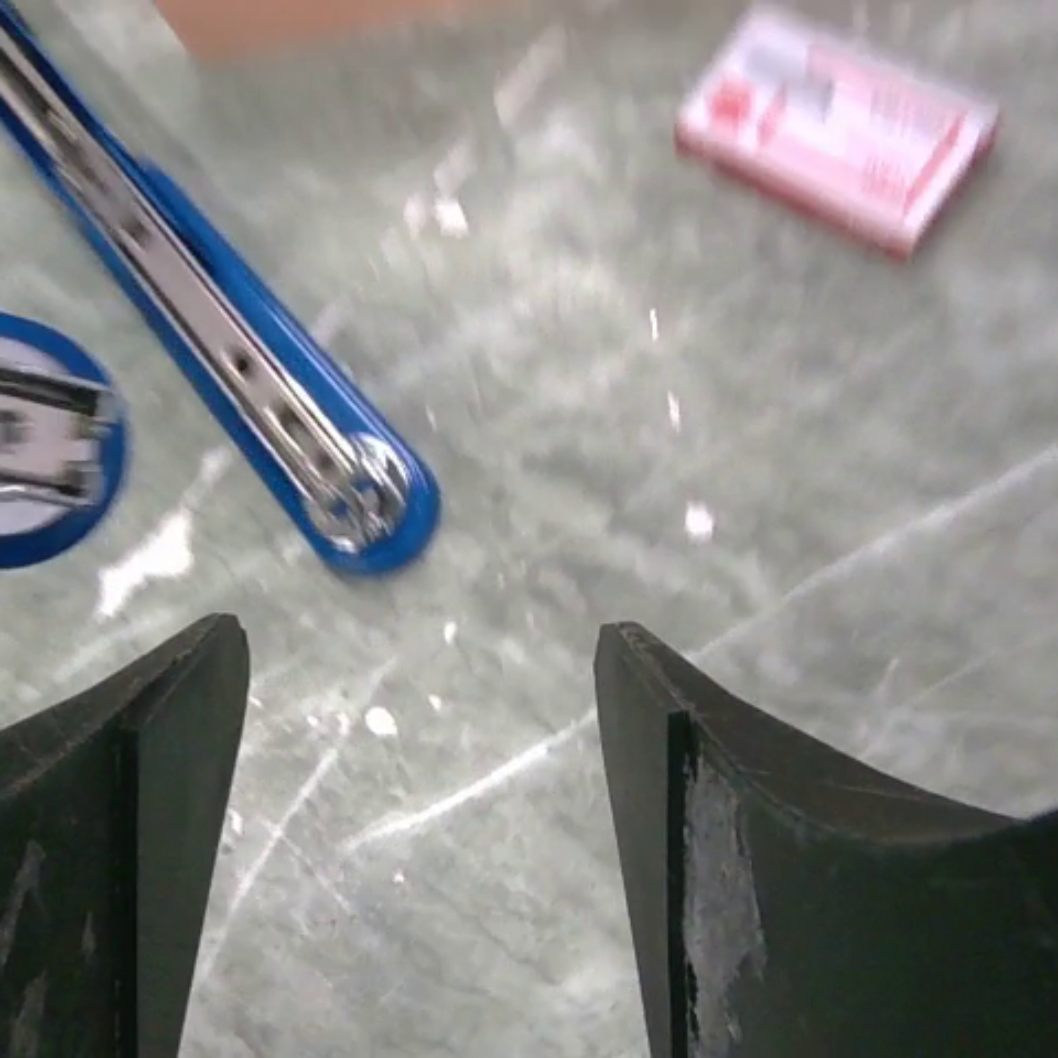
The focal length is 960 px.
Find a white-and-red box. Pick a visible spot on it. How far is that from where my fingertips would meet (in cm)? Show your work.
Where the fingertips would meet: pixel (419, 644), depth: about 14.9 cm
White-and-red box: pixel (832, 126), depth: about 24.1 cm
Ahead = object depth - fingertip depth = 24.1 - 14.9 = 9.2 cm
Right of the fingertips: about 10.1 cm
Down from the fingertips: about -12.0 cm
Distance = sqrt(ahead^2 + right^2 + down^2) = sqrt(9.2^2 + 10.1^2 + (-12.0)^2) = 18.2 cm
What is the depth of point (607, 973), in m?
0.220
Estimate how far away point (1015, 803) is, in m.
0.209
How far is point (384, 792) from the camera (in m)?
0.241
